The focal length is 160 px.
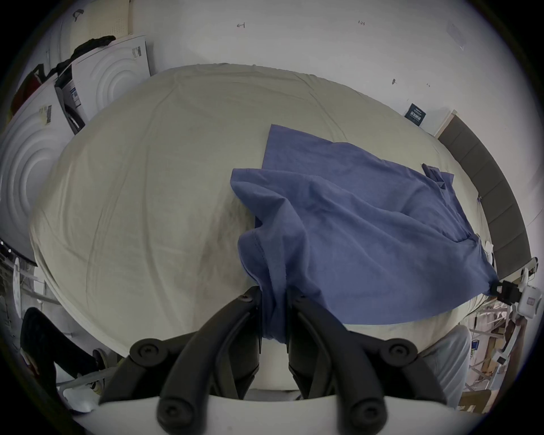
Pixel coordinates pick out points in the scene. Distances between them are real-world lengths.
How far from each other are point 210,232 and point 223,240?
0.057ft

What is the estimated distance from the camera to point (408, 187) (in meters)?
0.238

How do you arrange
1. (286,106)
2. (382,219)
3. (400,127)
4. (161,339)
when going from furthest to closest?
(400,127) → (286,106) → (382,219) → (161,339)

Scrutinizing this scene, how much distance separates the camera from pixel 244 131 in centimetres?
25.4

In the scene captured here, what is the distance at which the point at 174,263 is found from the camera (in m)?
0.144

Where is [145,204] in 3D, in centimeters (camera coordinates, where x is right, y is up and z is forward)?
(-16.4, 1.8, 16.7)

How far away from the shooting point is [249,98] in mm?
327

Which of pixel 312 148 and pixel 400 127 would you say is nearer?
pixel 312 148

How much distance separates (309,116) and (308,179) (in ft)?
0.760

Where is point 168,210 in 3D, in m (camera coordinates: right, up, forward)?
(-0.125, 0.010, 0.170)

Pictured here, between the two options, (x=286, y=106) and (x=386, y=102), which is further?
(x=386, y=102)

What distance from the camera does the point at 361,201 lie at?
0.647 ft

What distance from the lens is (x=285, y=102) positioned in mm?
341

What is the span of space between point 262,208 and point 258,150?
0.121 m

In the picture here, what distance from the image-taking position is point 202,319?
4.89 inches

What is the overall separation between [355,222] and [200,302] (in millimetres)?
196

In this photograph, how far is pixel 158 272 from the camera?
136 millimetres

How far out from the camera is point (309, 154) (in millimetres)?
244

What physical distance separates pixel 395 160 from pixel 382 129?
18.3 cm

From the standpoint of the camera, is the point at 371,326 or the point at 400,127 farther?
the point at 400,127

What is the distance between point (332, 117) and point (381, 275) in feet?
1.233

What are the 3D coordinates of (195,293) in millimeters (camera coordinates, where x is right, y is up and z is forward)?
(-75, -74, 135)

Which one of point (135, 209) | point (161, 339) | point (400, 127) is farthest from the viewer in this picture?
point (400, 127)
